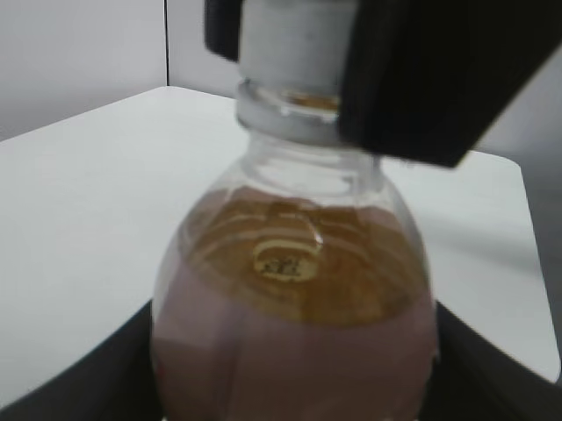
the surface at (101, 207) vs the surface at (200, 137) nearer: surface at (101, 207)
measured depth of the surface at (507, 265) (centimeters): 36
farthest of the surface at (469, 292) and the surface at (164, 116): surface at (164, 116)
